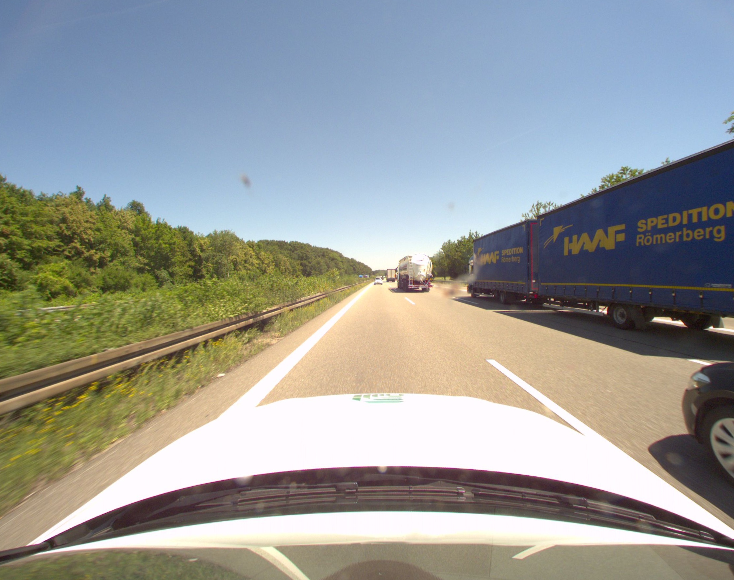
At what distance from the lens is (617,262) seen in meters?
8.51

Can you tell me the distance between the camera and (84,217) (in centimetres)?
4042

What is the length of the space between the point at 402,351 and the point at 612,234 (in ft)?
23.4

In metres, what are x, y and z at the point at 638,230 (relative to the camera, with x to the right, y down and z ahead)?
(6.88, -1.50, 7.79)

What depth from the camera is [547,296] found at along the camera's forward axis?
1281 cm

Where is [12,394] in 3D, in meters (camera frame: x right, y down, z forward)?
(-3.07, 0.89, 2.87)

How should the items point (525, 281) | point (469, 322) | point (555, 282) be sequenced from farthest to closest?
point (525, 281)
point (555, 282)
point (469, 322)

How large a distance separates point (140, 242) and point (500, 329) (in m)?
55.6

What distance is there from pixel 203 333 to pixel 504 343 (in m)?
6.19

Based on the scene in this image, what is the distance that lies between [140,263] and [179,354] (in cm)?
5314

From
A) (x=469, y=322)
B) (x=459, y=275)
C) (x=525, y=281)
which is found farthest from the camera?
(x=459, y=275)

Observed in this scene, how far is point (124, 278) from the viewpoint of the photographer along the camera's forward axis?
35.7 m

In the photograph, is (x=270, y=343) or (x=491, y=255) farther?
(x=491, y=255)

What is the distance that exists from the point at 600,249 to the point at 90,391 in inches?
457

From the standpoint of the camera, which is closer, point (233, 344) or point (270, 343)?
point (233, 344)

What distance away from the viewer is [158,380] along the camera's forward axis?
418 cm

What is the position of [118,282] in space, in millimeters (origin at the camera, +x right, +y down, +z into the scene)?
(-26999, -876, 35189)

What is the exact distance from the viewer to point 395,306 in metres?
16.4

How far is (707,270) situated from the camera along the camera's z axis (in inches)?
244

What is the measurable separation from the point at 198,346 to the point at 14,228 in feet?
136

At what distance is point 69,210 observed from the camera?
3925 centimetres

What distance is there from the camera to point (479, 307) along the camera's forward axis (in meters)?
15.0

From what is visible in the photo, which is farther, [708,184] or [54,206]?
[54,206]
